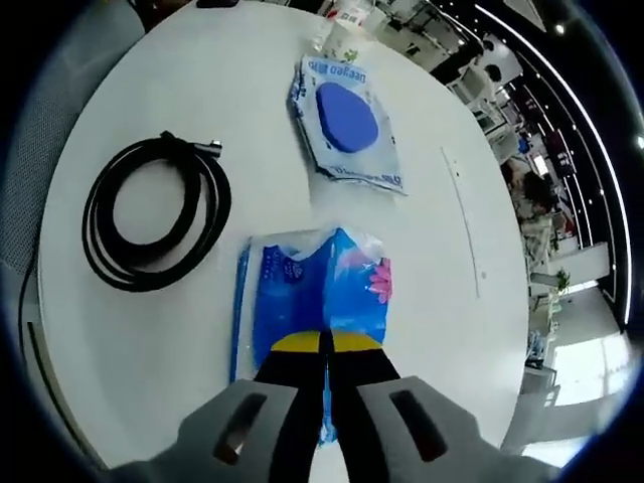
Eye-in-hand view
Operator: Ranking the spot at pixel (463, 98) and the spot at pixel (178, 304) by distance from the camera, which comes out farther?
Robot: The spot at pixel (463, 98) is deeper.
Operator: Find a blue packet. Give the pixel, then the depth in m.
Robot: (317, 292), 0.114 metres
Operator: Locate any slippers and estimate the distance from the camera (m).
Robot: I can't see the slippers here.
Operator: Can you measure the spot at pixel (394, 90) to the spot at pixel (390, 95)? Answer in m.
Robot: Around 0.041 metres, point to point.
